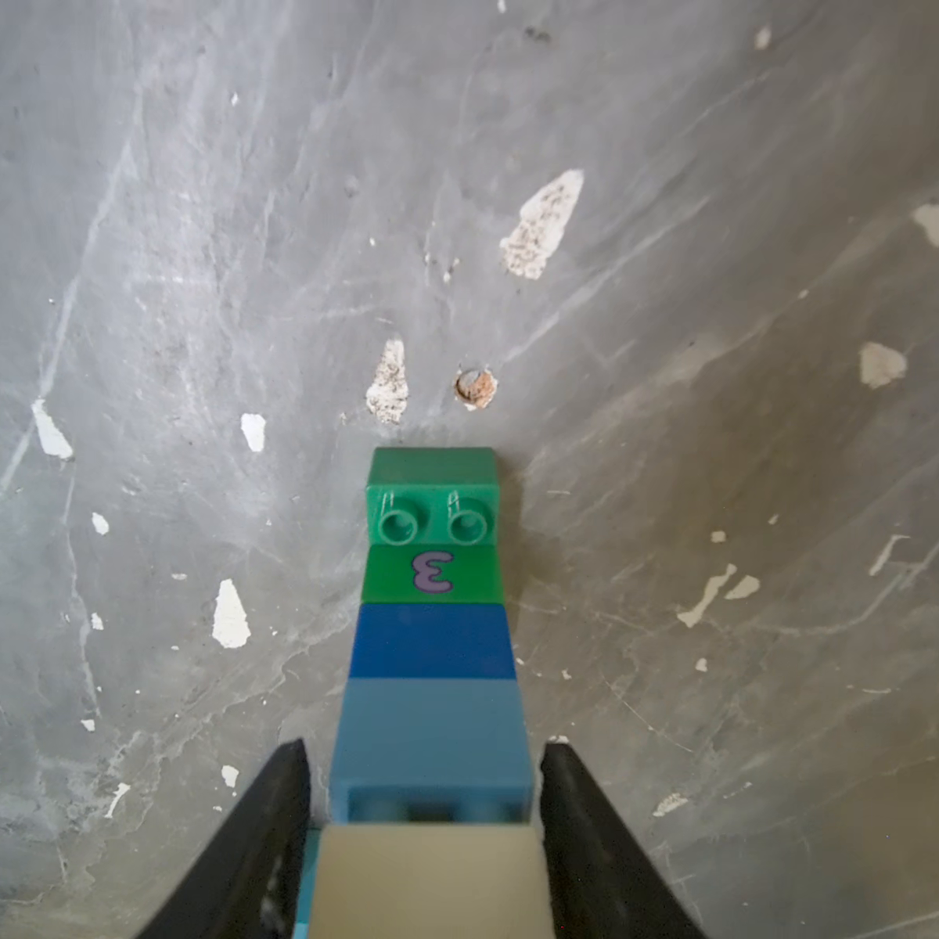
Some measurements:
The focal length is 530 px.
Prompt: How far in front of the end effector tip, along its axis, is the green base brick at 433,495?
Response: Around 4.3 cm.

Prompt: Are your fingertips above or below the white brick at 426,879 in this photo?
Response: Above.

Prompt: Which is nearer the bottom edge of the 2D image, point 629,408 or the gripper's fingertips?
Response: The gripper's fingertips.

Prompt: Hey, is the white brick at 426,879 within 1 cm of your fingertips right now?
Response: No.

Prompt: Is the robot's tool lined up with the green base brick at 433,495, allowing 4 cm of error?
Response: Yes.

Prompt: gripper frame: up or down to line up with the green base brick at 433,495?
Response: Up.

